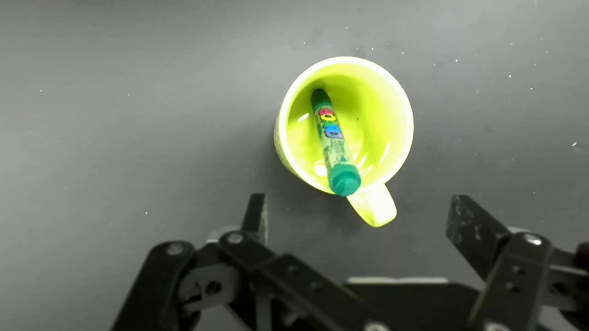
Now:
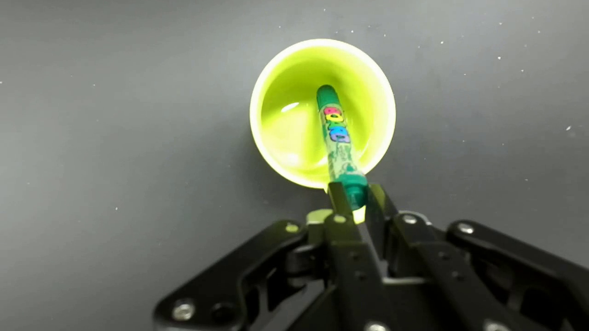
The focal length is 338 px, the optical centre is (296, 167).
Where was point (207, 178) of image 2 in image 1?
[232, 184]
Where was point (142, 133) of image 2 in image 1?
[172, 140]
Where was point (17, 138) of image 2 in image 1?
[54, 142]
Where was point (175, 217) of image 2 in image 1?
[200, 221]
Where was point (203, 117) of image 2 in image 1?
[230, 126]
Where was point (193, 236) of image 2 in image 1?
[217, 239]
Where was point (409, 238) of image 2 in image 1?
on the gripper
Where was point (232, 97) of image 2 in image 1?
[258, 107]
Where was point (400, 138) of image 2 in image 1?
[417, 150]
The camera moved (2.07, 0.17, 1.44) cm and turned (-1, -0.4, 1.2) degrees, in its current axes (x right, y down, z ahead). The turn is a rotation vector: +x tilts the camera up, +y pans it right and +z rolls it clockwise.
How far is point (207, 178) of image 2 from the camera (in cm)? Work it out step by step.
Same point in image 1: (232, 184)
Lens distortion: small
Corrected for the turn = (232, 184) rotated by (1, 0.4, -1.2) degrees = (235, 179)
Disparity in x = 235 − 207 = 28 px
Pixels from centre = 235 − 296 = -61 px
Depth = (focal length × move right − pixels from centre × move ahead) / disparity = (338 × 2.07 − (-61) × 1.44) / 28 = (699.66 − (-87.84)) / 28 = 787.5 / 28 = 28.1 cm
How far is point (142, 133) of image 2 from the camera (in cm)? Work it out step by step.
Same point in image 1: (172, 140)
Lens distortion: small
Corrected for the turn = (172, 140) rotated by (1, 0.4, -1.2) degrees = (174, 137)
Disparity in x = 174 − 142 = 32 px
Pixels from centre = 174 − 296 = -122 px
Depth = (focal length × move right − pixels from centre × move ahead) / disparity = (338 × 2.07 − (-122) × 1.44) / 32 = (699.66 − (-175.68)) / 32 = 875.34 / 32 = 27.4 cm
